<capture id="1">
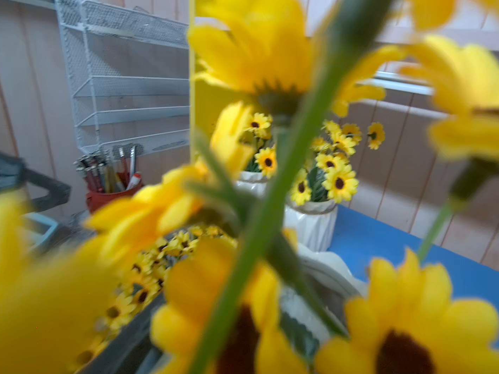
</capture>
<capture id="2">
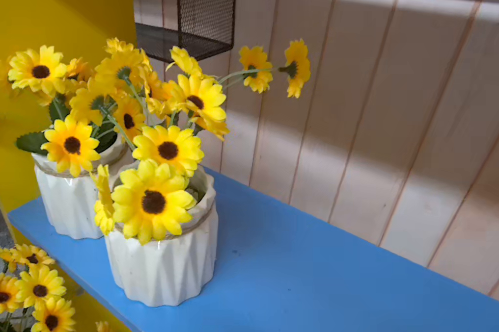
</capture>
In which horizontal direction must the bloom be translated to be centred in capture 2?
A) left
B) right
B
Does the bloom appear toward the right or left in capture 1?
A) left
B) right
B
